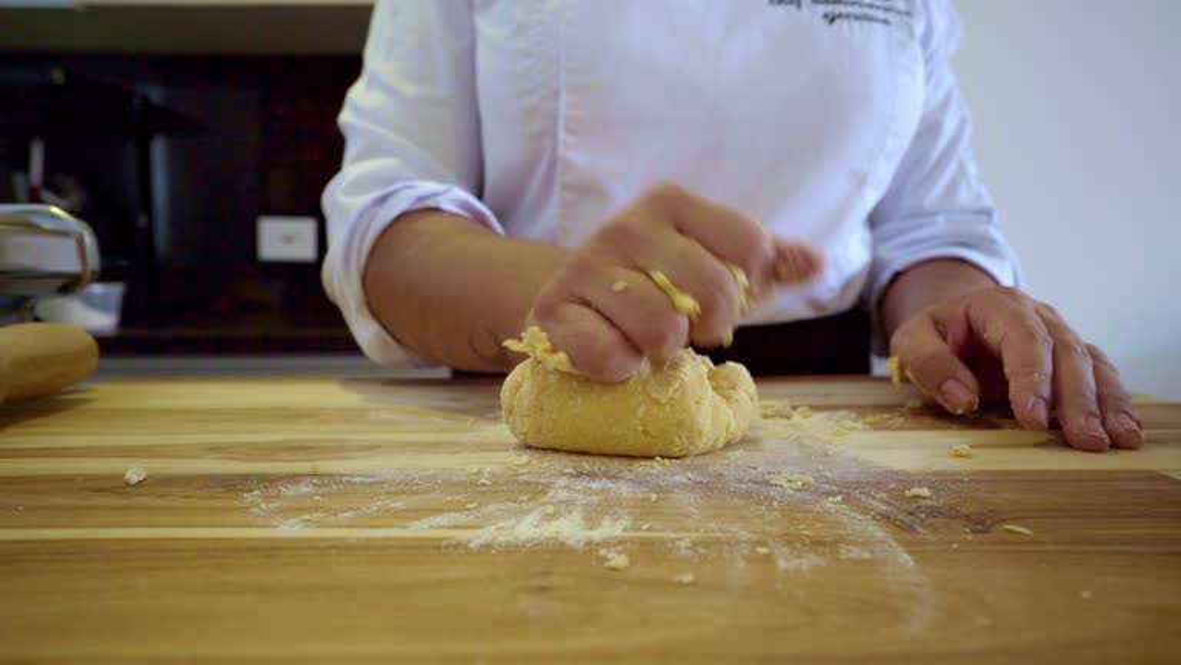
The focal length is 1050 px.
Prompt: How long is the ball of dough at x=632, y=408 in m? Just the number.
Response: 0.145

